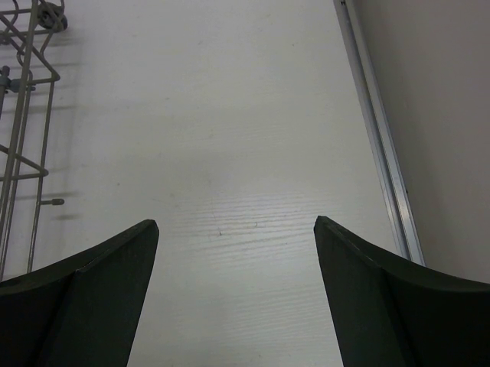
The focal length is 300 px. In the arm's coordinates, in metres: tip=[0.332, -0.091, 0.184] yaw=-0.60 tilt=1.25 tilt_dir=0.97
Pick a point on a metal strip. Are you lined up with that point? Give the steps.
Metal strip: at (400, 215)
Spot straight below the gripper: (241, 265)
Error right in the picture ≈ 0.175 m
Error up in the picture ≈ 0.053 m
Picture right, in the arm's axes = (cos(yaw), sin(yaw)) = (cos(-0.60), sin(-0.60)) = (0.825, -0.565)
Picture up, in the arm's axes = (-sin(yaw), cos(yaw)) = (0.565, 0.825)
Move = error right × picture right + error up × picture up = 0.175 × (0.825, -0.565) + 0.053 × (0.565, 0.825) = (0.174, -0.055) m
Target = tip + move = (0.332, -0.091) + (0.174, -0.055) = (0.506, -0.146) m
Distance to move = √(0.174² + (-0.055)²) = 0.182 m
Lined up (within 0.02 m)? 0.182 ≥ 0.02, so no
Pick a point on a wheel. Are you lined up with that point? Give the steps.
Wheel: at (47, 21)
Spot straight below the gripper: (241, 265)
Error right in the picture ≈ -0.235 m
Error up in the picture ≈ 0.283 m
Picture right, in the arm's axes = (cos(yaw), sin(yaw)) = (cos(-0.60), sin(-0.60)) = (0.825, -0.565)
Picture up, in the arm's axes = (-sin(yaw), cos(yaw)) = (0.565, 0.825)
Move = error right × picture right + error up × picture up = -0.235 × (0.825, -0.565) + 0.283 × (0.565, 0.825) = (-0.034, 0.366) m
Target = tip + move = (0.332, -0.091) + (-0.034, 0.366) = (0.298, 0.275) m
Distance to move = √((-0.034)² + 0.366²) = 0.368 m
Lined up (within 0.02 m)? 0.368 ≥ 0.02, so no
